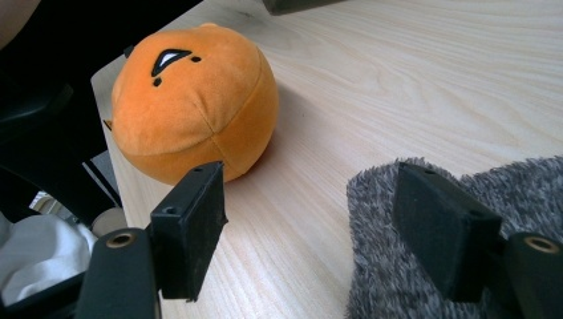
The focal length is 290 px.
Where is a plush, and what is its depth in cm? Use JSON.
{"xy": [194, 93], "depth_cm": 16.5}
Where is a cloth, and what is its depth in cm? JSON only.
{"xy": [45, 246], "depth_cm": 33.4}
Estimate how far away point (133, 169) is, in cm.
29.3
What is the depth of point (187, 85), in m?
0.17
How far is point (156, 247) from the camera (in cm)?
6.8
